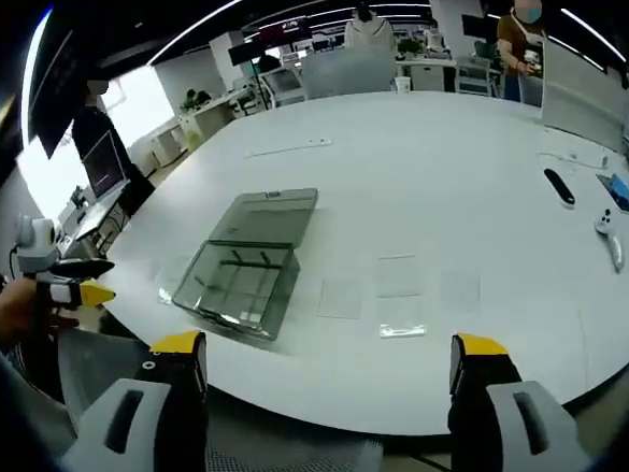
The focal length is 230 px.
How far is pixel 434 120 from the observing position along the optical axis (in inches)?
21.83

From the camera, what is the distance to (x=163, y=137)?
3.570 metres

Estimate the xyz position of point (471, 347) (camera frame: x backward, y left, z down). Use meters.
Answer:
(-0.073, -0.069, 0.050)

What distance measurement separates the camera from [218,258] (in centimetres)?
35.4

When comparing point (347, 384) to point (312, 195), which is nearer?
point (347, 384)

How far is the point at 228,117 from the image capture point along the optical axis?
390.2 centimetres

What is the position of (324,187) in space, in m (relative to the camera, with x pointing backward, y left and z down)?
(-0.431, -0.019, -0.093)

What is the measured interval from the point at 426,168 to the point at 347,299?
307 millimetres

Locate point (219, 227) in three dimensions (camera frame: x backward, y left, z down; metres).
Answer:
(-0.364, 0.161, -0.015)

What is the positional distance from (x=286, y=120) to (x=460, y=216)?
78.5cm

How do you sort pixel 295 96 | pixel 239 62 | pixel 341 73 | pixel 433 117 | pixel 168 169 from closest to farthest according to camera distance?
1. pixel 433 117
2. pixel 341 73
3. pixel 295 96
4. pixel 239 62
5. pixel 168 169

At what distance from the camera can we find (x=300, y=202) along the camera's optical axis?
1.230 feet

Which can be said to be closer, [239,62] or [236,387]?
[236,387]

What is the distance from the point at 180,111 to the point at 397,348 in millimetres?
5893

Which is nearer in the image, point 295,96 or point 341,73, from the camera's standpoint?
point 341,73

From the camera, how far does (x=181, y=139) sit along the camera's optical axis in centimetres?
381.6

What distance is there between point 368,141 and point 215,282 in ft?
1.550

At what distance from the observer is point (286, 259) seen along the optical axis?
265mm

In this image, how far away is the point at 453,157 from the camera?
0.402 meters

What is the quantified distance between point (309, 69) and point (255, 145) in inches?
26.51

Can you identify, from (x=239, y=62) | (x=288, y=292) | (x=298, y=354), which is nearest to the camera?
(x=298, y=354)

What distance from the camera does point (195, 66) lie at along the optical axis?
13.247 feet

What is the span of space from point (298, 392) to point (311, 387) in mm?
15
